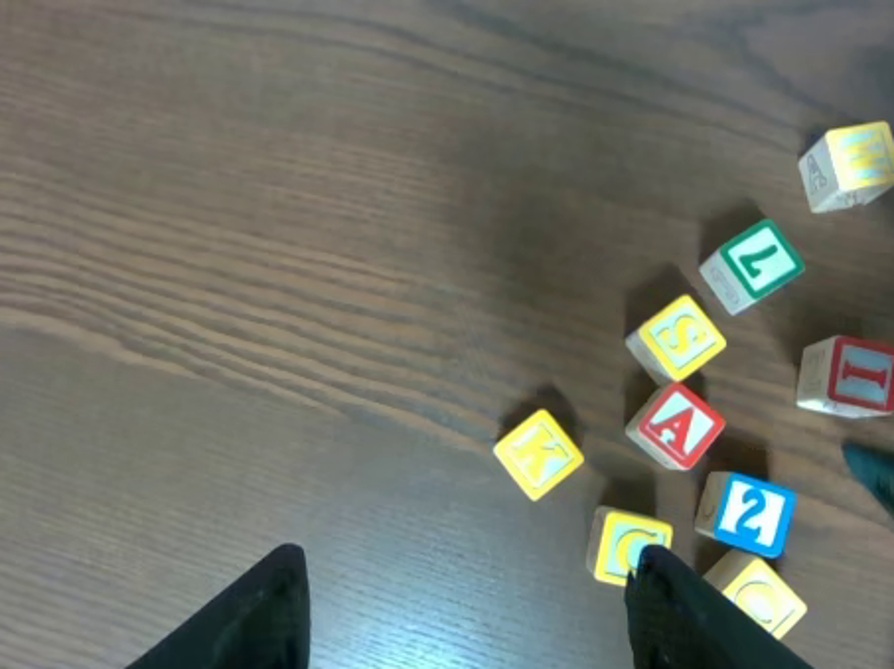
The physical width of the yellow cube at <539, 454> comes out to 3.0 centimetres.
